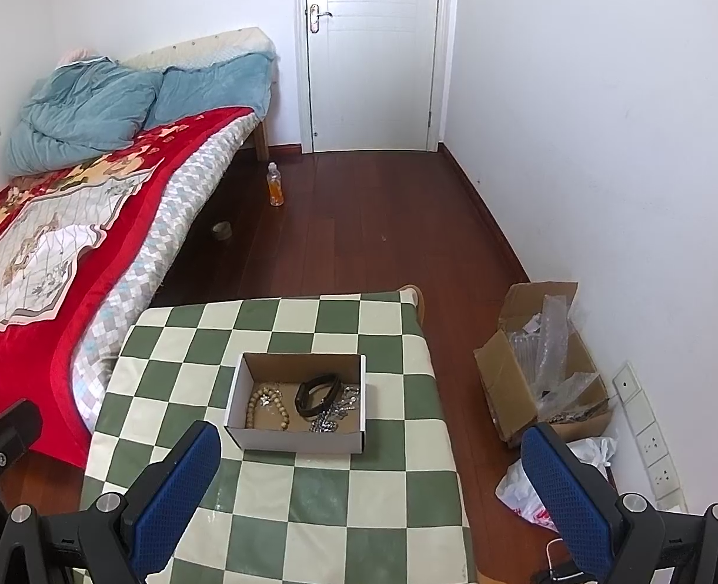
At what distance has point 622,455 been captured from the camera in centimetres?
68.2

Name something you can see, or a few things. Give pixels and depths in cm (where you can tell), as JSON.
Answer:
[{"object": "box you see wooden-looking beads", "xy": [269, 405], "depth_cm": 51.7}, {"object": "black band", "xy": [319, 393]}, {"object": "floor", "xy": [391, 227], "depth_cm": 168.5}, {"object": "small cardboard box", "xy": [303, 439], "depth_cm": 43.2}]

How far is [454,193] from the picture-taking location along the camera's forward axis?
6.442ft

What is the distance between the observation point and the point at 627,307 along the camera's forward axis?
0.730m

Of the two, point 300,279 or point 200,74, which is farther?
point 200,74

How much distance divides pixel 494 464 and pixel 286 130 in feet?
7.529

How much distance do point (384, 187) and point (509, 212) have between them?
2.573 feet

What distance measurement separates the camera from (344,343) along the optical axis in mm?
609

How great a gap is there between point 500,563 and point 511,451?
32.4cm

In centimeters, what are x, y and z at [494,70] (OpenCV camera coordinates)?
(62.0, -105.9, 139.3)

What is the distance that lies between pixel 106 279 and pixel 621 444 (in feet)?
4.367

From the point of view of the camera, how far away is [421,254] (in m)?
1.534

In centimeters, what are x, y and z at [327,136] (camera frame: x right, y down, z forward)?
(-21.8, -107.5, 233.7)

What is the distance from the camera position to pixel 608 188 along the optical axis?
781 millimetres

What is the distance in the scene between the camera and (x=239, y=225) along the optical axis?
1.721 metres

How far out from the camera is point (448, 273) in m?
1.447

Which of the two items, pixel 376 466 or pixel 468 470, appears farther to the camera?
pixel 468 470
